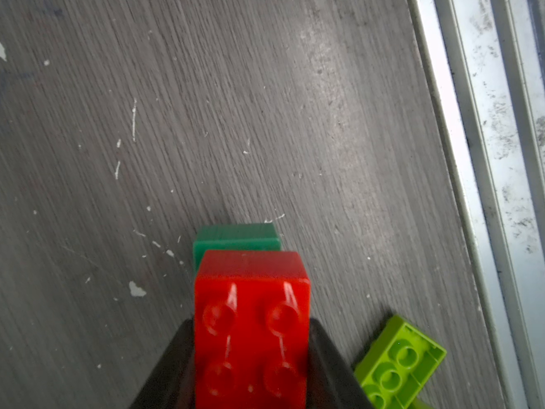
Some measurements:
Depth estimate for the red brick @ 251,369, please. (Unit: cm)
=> 7.4 cm
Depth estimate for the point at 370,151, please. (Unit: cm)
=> 16.2 cm
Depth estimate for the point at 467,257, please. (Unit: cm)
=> 18.4 cm
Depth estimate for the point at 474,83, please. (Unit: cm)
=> 16.3 cm
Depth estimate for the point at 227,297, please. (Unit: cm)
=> 7.1 cm
